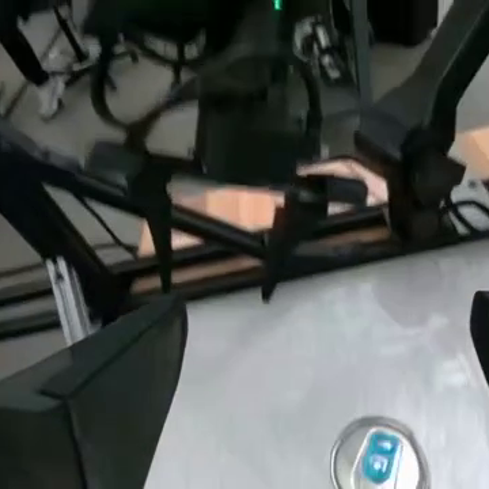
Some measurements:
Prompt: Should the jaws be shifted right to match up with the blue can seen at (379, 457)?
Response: yes

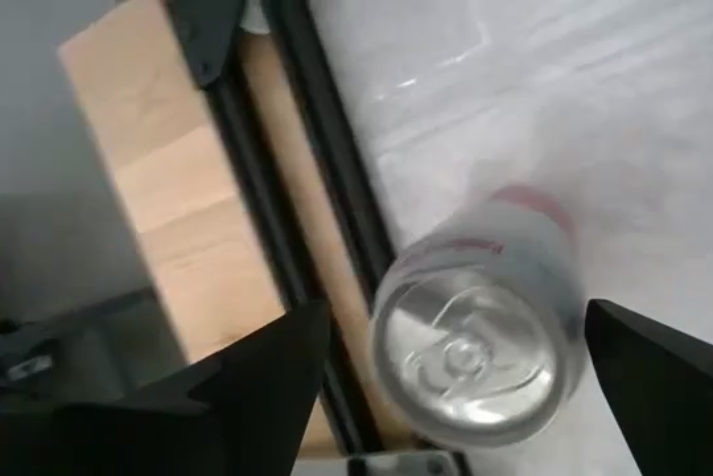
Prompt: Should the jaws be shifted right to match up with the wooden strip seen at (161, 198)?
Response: no

